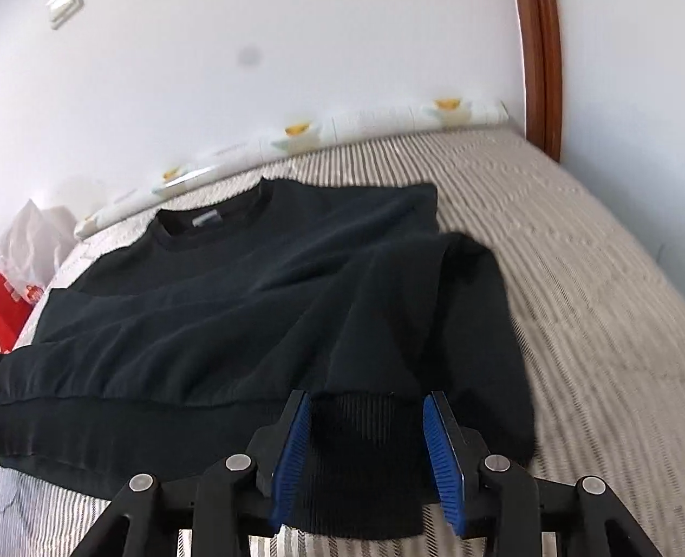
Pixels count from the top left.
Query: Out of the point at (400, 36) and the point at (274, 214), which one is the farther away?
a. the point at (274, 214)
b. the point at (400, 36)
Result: b
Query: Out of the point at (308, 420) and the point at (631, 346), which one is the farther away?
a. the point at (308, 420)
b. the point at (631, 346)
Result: b
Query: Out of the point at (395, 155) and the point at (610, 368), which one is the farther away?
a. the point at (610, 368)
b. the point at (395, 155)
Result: b
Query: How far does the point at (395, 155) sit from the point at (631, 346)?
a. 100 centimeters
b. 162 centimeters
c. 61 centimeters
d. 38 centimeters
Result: d
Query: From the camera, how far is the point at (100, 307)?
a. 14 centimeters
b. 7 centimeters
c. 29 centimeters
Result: c
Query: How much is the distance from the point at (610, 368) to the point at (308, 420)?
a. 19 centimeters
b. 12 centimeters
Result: a
